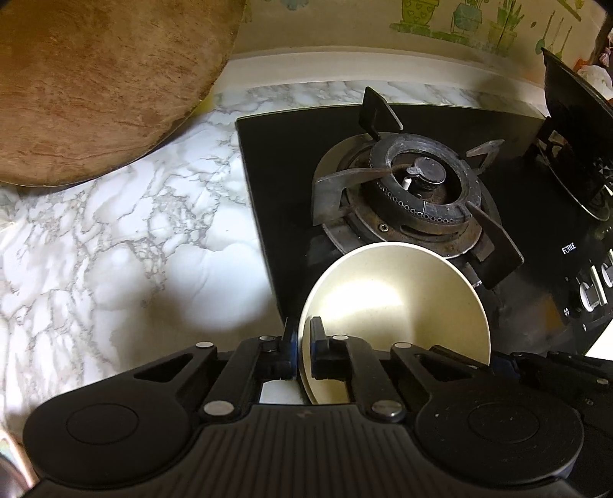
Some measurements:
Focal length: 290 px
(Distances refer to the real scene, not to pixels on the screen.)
The Euclidean distance from pixel (x=395, y=337) to pixel (x=516, y=343) measures 128 mm.
The camera depth at pixel (x=151, y=307) is 208 mm.
From the viewpoint of this photo, pixel (x=382, y=222) is 238 mm away.
Between pixel (x=267, y=100) and pixel (x=516, y=343), the nearer to the camera turns out to be pixel (x=516, y=343).
The camera sees pixel (x=468, y=237) at a depth of 233 mm.
From the viewpoint of this photo, pixel (x=109, y=98) is 207 mm away.
The estimated distance from pixel (x=109, y=98) to pixel (x=382, y=222) is 295 mm.
Pixel (x=395, y=337) lies at roughly 183 mm from the camera.
